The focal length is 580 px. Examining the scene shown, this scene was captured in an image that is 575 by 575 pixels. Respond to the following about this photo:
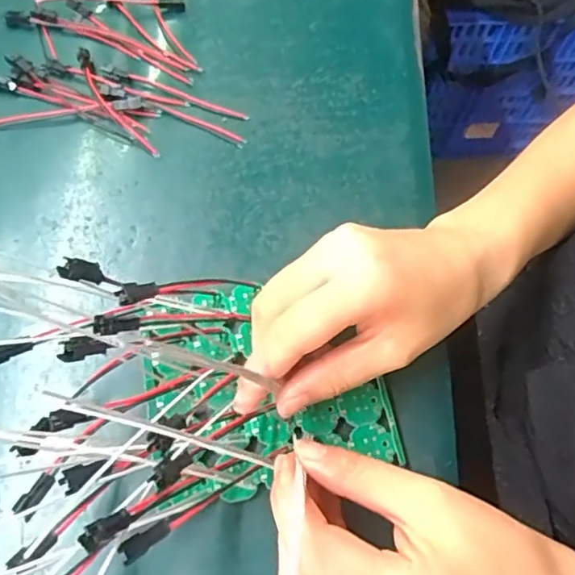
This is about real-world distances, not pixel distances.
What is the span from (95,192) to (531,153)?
0.269 meters

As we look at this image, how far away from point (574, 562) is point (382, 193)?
21.2 centimetres

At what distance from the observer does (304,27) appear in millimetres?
407

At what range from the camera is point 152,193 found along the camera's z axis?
35.5 cm

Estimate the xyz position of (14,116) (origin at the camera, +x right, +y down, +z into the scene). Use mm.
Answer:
(-176, -111, 369)

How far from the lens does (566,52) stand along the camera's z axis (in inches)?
37.32

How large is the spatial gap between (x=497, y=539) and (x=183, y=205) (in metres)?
0.240

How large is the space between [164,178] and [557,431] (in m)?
0.276

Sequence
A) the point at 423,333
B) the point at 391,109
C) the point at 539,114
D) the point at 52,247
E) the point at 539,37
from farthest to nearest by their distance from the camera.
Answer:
the point at 539,114 → the point at 539,37 → the point at 391,109 → the point at 52,247 → the point at 423,333

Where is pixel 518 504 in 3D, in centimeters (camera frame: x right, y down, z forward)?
(14.7, 13.7, 37.9)

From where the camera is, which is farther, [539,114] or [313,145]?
[539,114]

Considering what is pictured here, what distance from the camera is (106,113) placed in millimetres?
370

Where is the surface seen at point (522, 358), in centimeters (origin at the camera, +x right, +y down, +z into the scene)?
(15.0, 4.4, 37.5)

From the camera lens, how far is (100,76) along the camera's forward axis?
0.378m

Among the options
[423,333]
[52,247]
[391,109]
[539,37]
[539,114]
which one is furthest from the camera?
[539,114]

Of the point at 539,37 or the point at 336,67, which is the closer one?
the point at 336,67

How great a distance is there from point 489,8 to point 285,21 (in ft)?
1.927

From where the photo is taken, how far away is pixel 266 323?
0.257m

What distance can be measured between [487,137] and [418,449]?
39.39 inches

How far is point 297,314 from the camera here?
24.8 centimetres

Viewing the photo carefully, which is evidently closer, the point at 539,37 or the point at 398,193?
the point at 398,193

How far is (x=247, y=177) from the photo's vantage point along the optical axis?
14.19 inches

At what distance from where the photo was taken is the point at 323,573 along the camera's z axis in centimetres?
21.2
